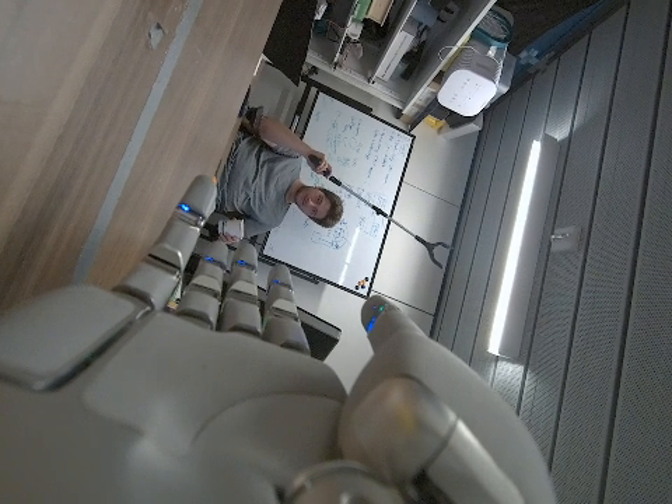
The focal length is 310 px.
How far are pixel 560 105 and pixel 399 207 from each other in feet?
3.645

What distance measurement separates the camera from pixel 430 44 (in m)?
2.163

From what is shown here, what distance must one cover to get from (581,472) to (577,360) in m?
0.405

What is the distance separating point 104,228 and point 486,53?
2.261 metres

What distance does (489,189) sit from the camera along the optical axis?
7.956 feet

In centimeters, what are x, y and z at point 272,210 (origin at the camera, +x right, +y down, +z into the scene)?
(-35.3, -20.8, 166.6)

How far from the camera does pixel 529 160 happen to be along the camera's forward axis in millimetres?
1953

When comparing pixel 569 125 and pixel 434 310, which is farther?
pixel 434 310

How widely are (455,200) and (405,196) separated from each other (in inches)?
17.65

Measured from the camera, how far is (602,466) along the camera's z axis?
1.243m

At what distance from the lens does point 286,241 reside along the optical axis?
6.556ft

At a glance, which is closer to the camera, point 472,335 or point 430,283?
point 472,335

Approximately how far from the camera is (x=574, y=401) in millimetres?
1407

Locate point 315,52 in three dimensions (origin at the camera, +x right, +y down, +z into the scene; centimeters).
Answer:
(-15.7, -132.7, 225.9)

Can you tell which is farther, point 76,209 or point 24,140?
point 76,209

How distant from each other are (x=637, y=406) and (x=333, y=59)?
7.645 ft

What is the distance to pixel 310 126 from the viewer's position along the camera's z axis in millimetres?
2102

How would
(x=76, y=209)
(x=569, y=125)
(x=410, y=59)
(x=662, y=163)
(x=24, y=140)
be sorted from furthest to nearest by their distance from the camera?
1. (x=410, y=59)
2. (x=569, y=125)
3. (x=662, y=163)
4. (x=76, y=209)
5. (x=24, y=140)

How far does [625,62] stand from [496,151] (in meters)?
0.812

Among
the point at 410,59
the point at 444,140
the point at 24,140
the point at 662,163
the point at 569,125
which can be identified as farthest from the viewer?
the point at 444,140

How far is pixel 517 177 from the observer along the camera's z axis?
2.210 m

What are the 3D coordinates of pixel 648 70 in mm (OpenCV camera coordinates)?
(1480, -798, 1649)

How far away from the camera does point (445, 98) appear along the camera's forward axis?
2.062 meters
